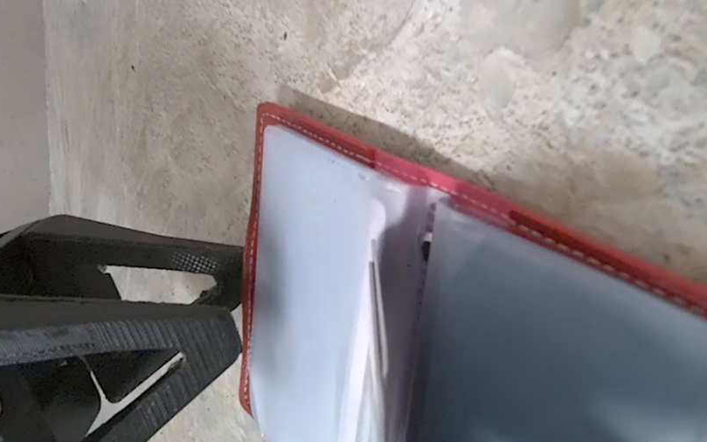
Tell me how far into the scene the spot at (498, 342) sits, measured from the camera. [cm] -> Approx. 11.7 cm.
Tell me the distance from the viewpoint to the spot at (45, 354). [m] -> Approx. 0.162 m.
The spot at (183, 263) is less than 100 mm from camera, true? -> No.
